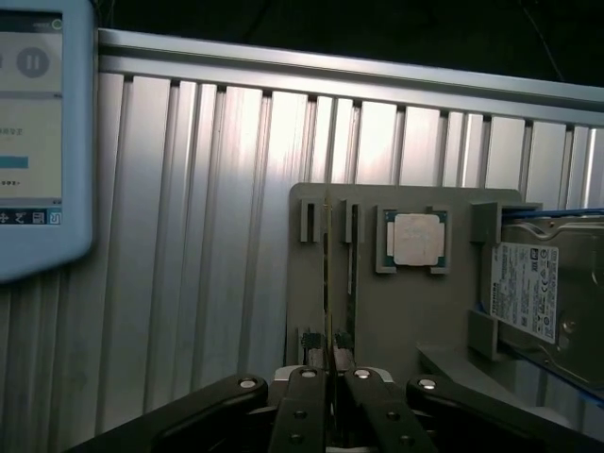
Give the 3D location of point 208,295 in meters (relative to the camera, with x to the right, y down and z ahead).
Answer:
(-0.080, 0.056, 0.322)

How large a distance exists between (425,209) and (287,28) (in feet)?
3.15

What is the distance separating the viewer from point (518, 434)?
0.08 metres

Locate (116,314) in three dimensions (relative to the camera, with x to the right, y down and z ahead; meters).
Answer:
(-0.159, 0.072, 0.320)

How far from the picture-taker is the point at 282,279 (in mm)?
322

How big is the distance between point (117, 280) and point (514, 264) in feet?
1.05

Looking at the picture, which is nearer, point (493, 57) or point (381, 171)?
point (381, 171)

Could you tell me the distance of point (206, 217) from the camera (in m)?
0.32

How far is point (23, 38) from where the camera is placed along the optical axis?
28.7 centimetres

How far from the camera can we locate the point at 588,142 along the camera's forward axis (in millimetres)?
339

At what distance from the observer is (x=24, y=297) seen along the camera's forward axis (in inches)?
12.41

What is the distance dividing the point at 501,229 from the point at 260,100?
8.89 inches

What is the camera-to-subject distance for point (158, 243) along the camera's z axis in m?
0.32

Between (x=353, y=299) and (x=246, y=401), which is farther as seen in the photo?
(x=353, y=299)

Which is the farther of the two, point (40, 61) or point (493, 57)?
point (493, 57)

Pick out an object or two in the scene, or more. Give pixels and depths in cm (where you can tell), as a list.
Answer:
- flat grey parts holder (378,321): 31.9 cm
- square silver processor chip (419,239): 30.8 cm
- ram (327,283)
- white label (528,289): 25.6 cm

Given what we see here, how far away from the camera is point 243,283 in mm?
323

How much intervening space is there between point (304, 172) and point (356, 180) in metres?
0.05
